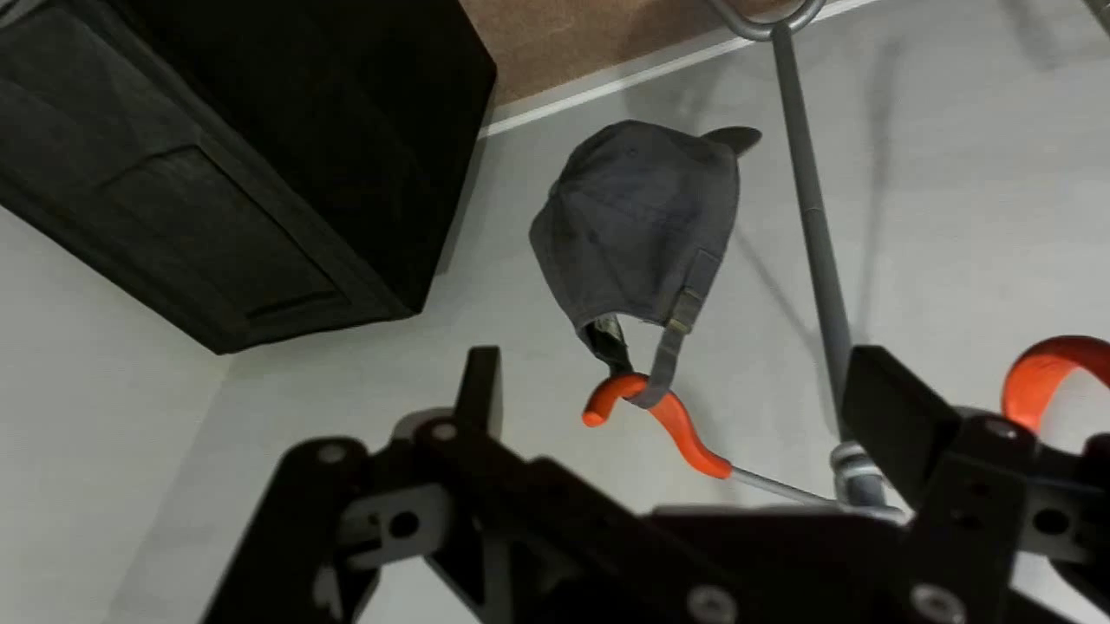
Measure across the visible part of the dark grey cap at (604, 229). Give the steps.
Physical span ≈ 12.7 cm
Endpoints: (544, 205), (715, 275)
Apparent span = √((715 − 544)² + (275 − 205)²) = 185 px
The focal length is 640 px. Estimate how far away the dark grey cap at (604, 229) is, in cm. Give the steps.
Distance = focal length × physical span ÷ apparent span = 640 × 12.7 ÷ 185 = 43.9 cm
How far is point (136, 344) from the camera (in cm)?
126.4
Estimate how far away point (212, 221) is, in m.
0.993
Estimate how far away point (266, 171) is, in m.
0.854
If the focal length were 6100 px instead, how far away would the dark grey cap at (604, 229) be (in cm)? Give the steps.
Distance = focal length × physical span ÷ apparent span = 6100 × 12.7 ÷ 185 = 418.8 cm
